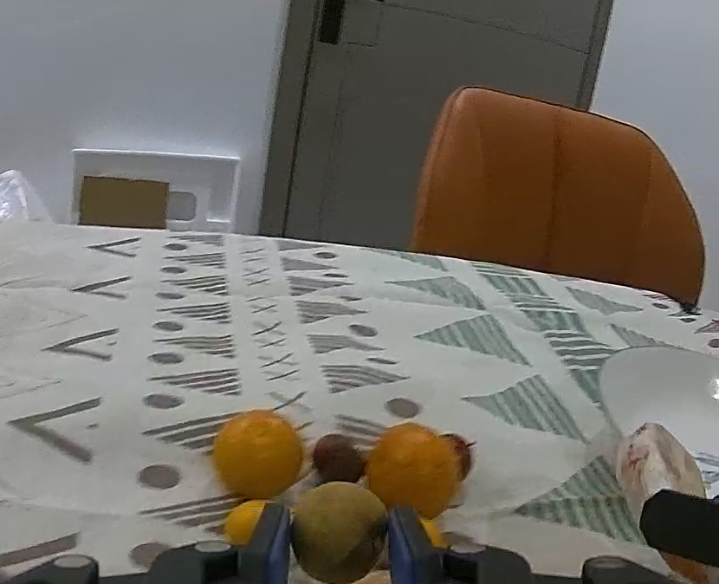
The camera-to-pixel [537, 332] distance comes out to 0.48 metres.
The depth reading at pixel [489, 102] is 0.85 metres.
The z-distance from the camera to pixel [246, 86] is 1.66 metres.
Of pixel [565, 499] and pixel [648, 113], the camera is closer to pixel [565, 499].
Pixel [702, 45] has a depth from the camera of 1.30 metres.
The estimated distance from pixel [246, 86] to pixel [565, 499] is 1.57 metres.
